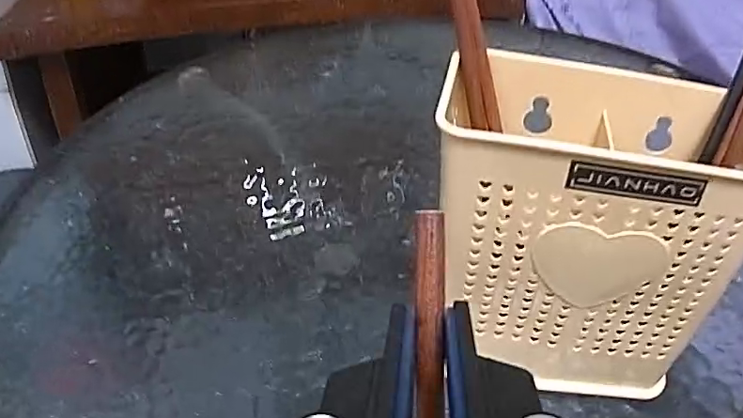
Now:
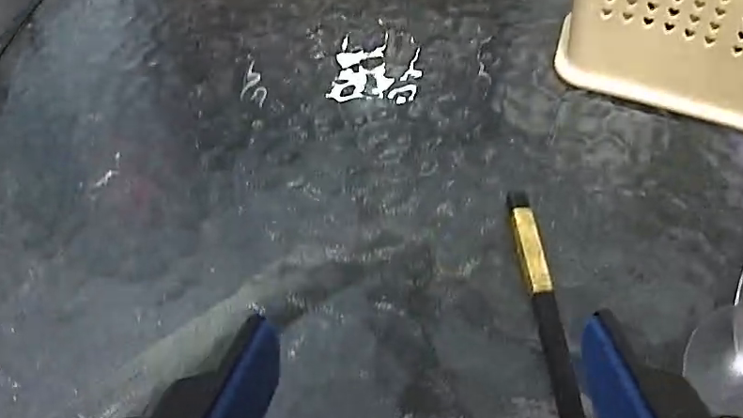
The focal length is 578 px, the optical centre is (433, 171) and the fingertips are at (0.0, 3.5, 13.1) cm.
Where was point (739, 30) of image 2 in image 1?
[578, 335]
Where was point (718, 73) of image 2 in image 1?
[563, 361]
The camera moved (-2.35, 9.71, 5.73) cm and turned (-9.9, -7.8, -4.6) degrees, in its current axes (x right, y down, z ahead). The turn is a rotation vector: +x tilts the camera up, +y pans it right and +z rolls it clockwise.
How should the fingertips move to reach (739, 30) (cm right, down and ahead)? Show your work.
Match in image 1: (578, 335)
Lens distortion: too large to triangulate
Depth by eye ≈ 20.5 cm
Right of the camera ≈ 12.4 cm
Down from the camera ≈ -5.7 cm
From the fingertips = (right, down, depth) − fingertips = (12.4, -5.7, 20.5) − (0.0, 3.5, 13.1) = (12.4, -9.2, 7.4) cm
Between the fingers? no
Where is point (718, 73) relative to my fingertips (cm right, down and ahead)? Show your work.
Match in image 1: (563, 361)
Lens distortion: too large to triangulate
Depth by eye ≈ 22.4 cm
Right of the camera ≈ 12.2 cm
Down from the camera ≈ -4.2 cm
From the fingertips = (right, down, depth) − fingertips = (12.2, -4.2, 22.4) − (0.0, 3.5, 13.1) = (12.2, -7.7, 9.3) cm
Between the fingers? no
